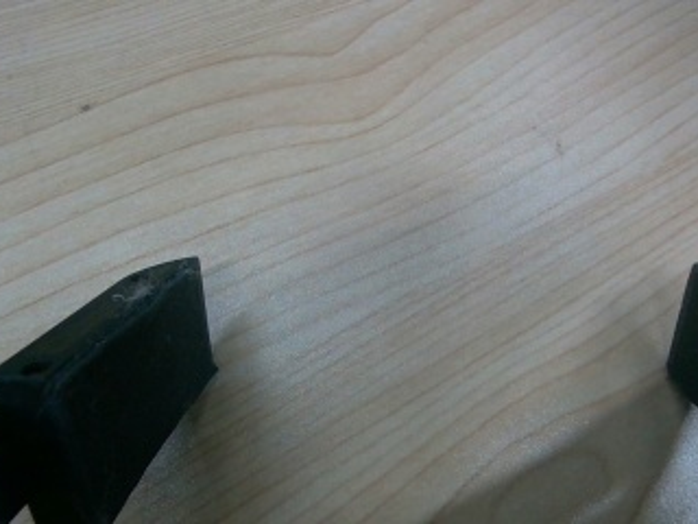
Operator: Which object has the greater depth, the spot at column 179, row 485 or the spot at column 474, row 75?
Robot: spot at column 474, row 75
Operator: Which object has the greater depth, the spot at column 683, row 306 or the spot at column 323, row 274?
Robot: spot at column 323, row 274
Operator: Check whether the distance from the camera to the spot at column 461, row 466 exceeds 0.2 m. Write 1 for yes and 0 for no.
Robot: 0
Operator: what is distance of the spot at column 125, row 365 to the camera
Measure in m.
Robot: 0.067
